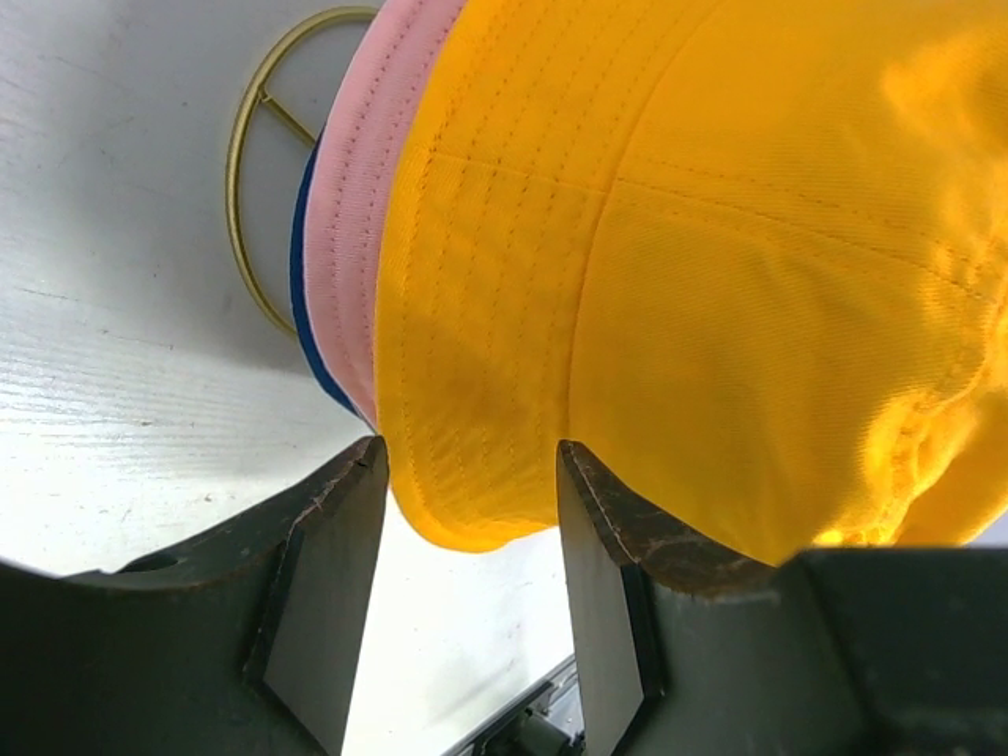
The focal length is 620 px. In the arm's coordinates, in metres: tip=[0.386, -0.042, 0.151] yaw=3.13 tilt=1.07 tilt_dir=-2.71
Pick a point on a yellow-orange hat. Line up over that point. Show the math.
Yellow-orange hat: at (695, 243)
Going straight down, the gripper lands at: (413, 433)
Gap right in the picture ≈ 0.034 m
Gap up in the picture ≈ 0.048 m
Picture right, in the arm's axes = (cos(yaw), sin(yaw)) = (cos(3.13), sin(3.13)) = (-1.000, 0.012)
Picture up, in the arm's axes = (-sin(yaw), cos(yaw)) = (-0.012, -1.000)
Move = gap right × picture right + gap up × picture up = 0.034 × (-1.000, 0.012) + 0.048 × (-0.012, -1.000) = (-0.035, -0.048) m
Target = tip + move = (0.386, -0.042) + (-0.035, -0.048) = (0.351, -0.090) m
Length of the move = √((-0.035)² + (-0.048)²) = 0.059 m
Already lined up (within 0.02 m)? 0.059 ≥ 0.02, so no
